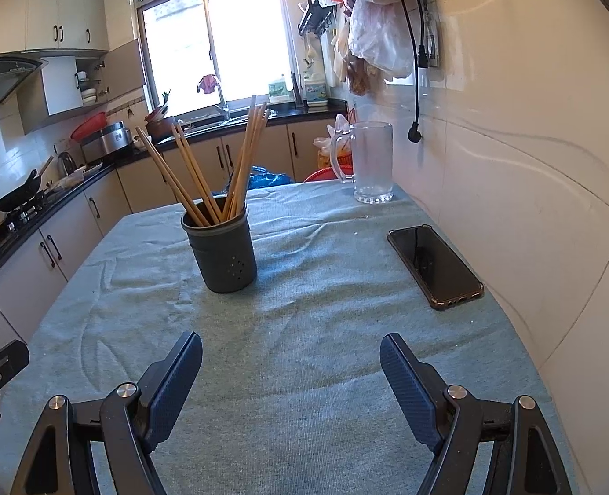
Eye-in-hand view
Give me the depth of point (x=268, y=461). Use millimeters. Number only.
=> 161
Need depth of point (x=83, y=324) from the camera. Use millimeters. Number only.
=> 294
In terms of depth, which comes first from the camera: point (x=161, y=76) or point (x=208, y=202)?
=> point (x=208, y=202)
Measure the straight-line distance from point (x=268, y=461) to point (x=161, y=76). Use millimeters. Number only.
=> 2359
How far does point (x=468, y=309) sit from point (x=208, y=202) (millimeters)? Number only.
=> 347
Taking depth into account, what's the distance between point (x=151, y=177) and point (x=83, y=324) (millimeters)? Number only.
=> 1391
